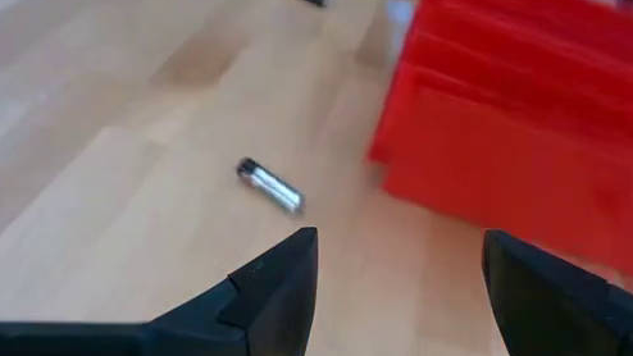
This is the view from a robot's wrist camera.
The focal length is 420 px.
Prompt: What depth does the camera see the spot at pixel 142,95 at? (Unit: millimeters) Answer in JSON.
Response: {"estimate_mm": 323}

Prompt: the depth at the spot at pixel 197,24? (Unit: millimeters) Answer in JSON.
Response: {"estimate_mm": 388}

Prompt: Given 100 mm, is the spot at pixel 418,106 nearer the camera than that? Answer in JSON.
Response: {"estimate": false}

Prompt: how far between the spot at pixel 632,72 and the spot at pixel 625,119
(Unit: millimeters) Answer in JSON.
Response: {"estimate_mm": 38}

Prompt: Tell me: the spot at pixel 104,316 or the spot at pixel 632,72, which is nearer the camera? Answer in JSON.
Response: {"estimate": "spot at pixel 104,316"}

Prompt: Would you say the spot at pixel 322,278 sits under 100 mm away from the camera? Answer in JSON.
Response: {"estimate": false}

